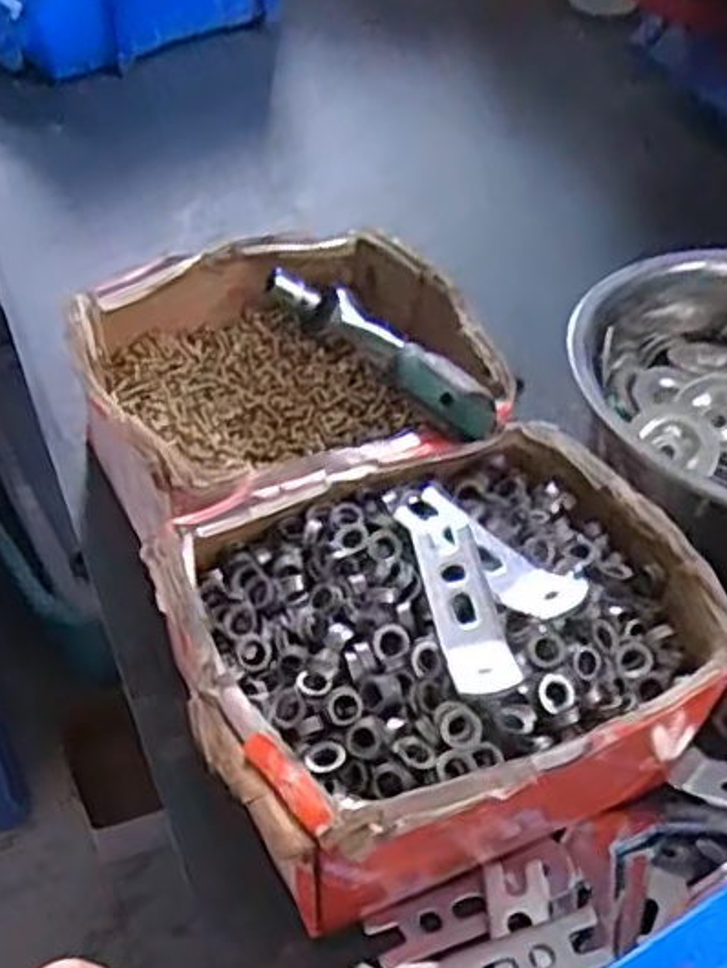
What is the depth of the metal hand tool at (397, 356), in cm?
42.9
